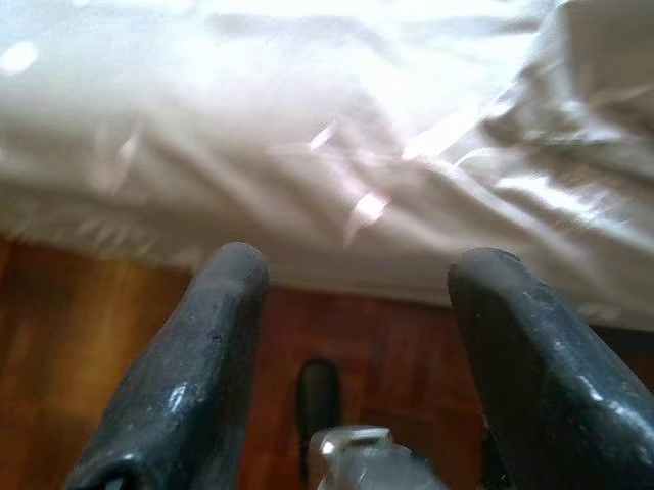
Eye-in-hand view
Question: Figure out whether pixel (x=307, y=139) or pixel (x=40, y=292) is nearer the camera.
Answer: pixel (x=307, y=139)

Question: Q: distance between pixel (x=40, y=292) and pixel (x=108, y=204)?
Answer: 0.731 m

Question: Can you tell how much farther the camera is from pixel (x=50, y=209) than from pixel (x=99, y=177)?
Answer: 0.046 m

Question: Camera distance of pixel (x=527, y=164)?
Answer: 0.282 m

